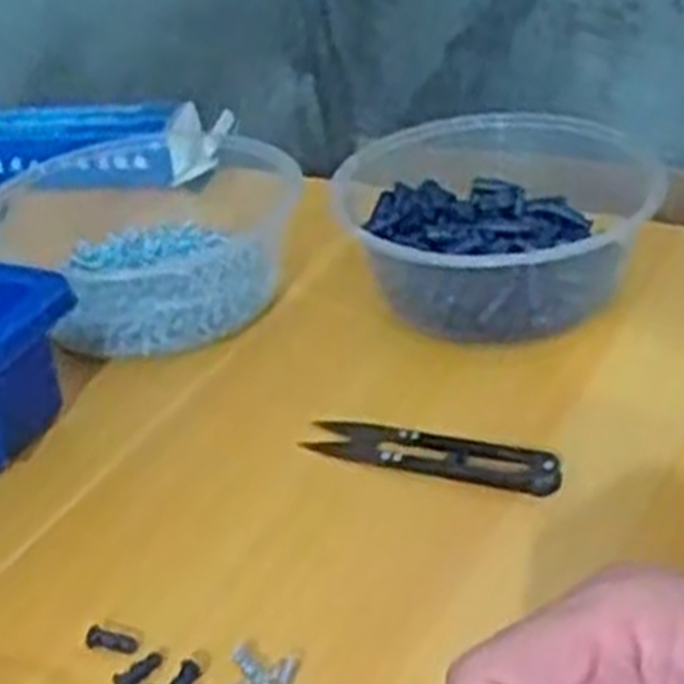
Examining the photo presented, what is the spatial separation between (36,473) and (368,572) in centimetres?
15.2

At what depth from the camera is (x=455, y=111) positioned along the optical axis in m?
1.067

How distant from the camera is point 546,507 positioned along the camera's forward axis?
42.4 centimetres

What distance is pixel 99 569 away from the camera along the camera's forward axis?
1.391ft

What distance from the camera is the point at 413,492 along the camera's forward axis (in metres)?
0.442

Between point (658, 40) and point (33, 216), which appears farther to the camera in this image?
point (658, 40)

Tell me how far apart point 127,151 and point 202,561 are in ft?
1.092

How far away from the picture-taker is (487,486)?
43.7 centimetres

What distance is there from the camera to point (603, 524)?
416 mm

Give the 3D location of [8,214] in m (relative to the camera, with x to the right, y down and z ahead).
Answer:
(-0.178, -0.067, 0.669)

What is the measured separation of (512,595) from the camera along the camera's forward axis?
1.288 ft

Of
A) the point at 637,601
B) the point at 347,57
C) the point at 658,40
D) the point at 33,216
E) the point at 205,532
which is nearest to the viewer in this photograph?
the point at 637,601

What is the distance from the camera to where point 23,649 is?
39.5 cm

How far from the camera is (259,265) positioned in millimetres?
572

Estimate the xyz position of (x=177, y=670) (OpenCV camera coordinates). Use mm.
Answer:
(-52, 103, 376)

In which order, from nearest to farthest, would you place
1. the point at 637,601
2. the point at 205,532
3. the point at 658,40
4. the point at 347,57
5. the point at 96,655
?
1. the point at 637,601
2. the point at 96,655
3. the point at 205,532
4. the point at 658,40
5. the point at 347,57

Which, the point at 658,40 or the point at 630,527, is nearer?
the point at 630,527

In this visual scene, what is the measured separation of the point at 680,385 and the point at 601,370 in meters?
0.033

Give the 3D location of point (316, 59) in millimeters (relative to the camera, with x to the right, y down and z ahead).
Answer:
(-21, -241, 1066)

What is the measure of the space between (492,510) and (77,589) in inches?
5.79

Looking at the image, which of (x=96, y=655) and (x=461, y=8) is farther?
(x=461, y=8)

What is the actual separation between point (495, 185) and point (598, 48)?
434 mm

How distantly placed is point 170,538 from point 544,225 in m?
0.229
